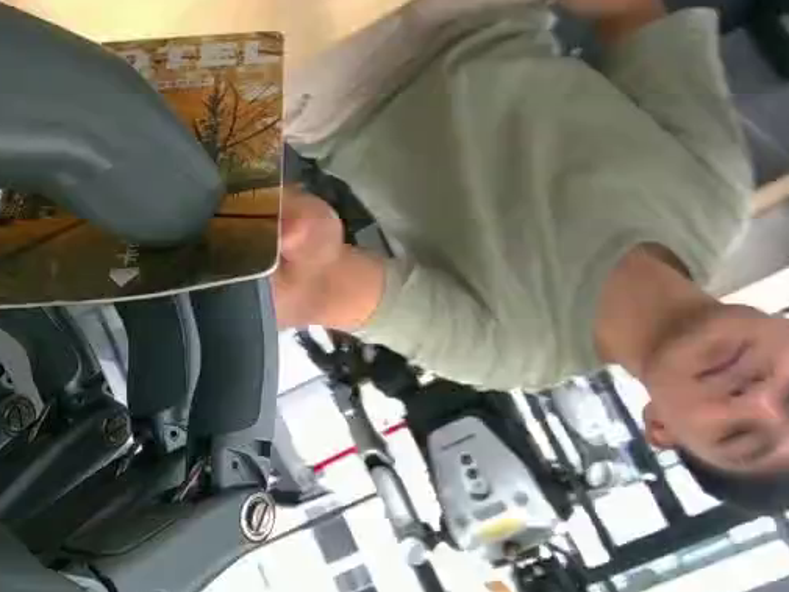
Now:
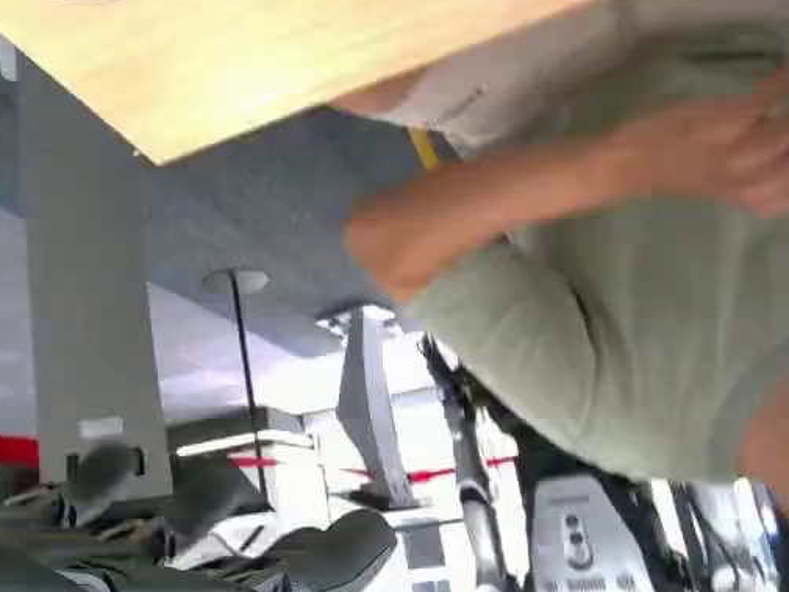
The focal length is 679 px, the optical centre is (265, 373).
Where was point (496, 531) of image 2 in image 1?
[403, 489]
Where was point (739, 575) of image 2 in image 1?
[608, 467]
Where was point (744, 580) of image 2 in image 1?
[612, 469]
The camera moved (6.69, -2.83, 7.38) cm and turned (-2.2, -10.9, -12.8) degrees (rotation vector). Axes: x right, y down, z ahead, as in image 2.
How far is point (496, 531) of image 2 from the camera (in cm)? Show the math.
Match in image 1: (403, 489)
Lens distortion: small
With the camera's turn undone = (403, 489) rotated by (2.2, 10.9, 12.8) degrees = (514, 512)
Shift in y = 512 − 531 = -19 px
Pixels from centre = 512 − 373 = 139 px
Depth = (focal length × move down − pixels from centre × move ahead) ÷ shift = (679 × (-2.83) − 139 × 7.38) ÷ (-19) = (-1921.57 − 1025.82) ÷ (-19) = -2947.39 ÷ (-19) = 155.1 cm
